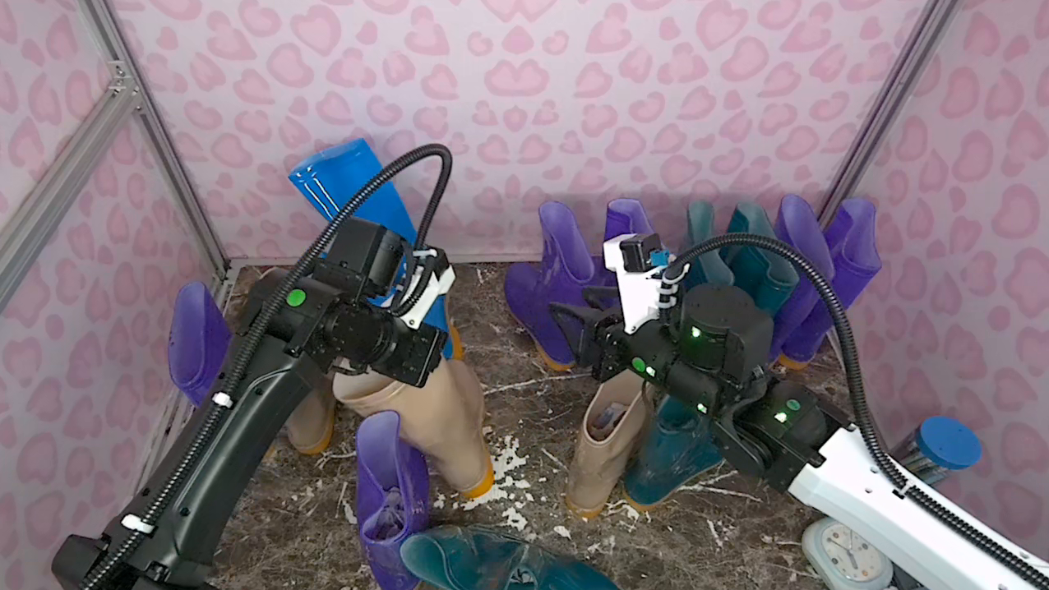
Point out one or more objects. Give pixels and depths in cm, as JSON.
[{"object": "aluminium diagonal beam", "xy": [118, 100], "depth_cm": 90.7}]
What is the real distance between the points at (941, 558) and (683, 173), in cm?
81.6
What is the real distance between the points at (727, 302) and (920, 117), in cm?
71.6
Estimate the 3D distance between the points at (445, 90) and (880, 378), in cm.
88.9
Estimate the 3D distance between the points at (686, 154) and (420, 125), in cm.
47.1
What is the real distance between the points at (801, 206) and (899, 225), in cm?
22.3
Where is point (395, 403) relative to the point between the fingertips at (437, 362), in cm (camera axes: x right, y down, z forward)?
-4.6, 4.2, -4.0
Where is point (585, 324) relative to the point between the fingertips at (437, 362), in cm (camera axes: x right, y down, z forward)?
15.5, -4.9, -13.1
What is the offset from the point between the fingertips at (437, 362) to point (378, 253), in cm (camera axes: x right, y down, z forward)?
-4.2, -11.5, -17.2
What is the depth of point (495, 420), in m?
1.004
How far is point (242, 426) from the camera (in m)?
0.445
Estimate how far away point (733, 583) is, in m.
0.842
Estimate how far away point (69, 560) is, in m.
0.409
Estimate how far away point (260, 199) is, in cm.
115.8
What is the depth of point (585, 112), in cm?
103.4
